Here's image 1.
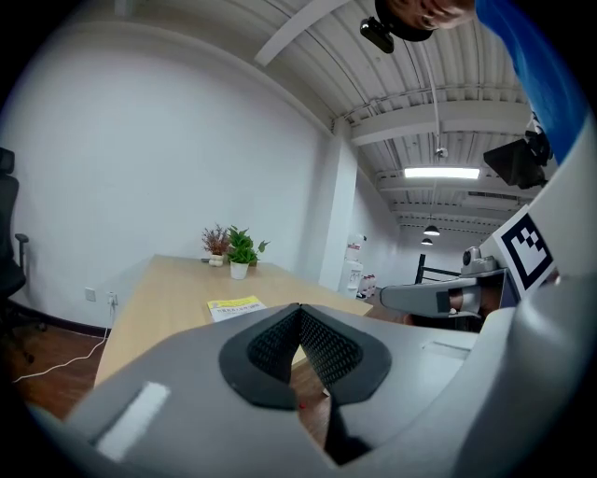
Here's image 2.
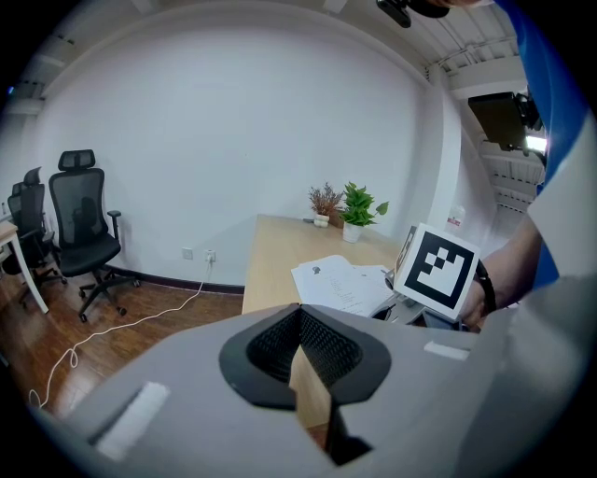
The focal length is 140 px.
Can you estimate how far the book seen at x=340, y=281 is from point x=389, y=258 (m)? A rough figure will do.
about 0.44 meters
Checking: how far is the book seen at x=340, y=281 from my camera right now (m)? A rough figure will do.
about 0.30 meters
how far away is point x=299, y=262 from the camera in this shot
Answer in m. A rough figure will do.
about 0.42 meters
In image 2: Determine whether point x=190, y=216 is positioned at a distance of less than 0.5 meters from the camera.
nope
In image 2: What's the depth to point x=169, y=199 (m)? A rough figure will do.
about 0.81 meters
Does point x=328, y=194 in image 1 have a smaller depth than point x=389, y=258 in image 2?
nope
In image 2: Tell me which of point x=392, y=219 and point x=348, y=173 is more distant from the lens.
point x=392, y=219
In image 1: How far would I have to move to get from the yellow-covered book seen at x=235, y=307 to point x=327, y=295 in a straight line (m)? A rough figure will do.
about 0.51 meters
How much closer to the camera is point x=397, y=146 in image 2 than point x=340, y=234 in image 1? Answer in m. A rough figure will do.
0.78 meters
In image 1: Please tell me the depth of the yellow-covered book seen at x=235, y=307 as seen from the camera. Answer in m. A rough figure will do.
about 0.43 meters
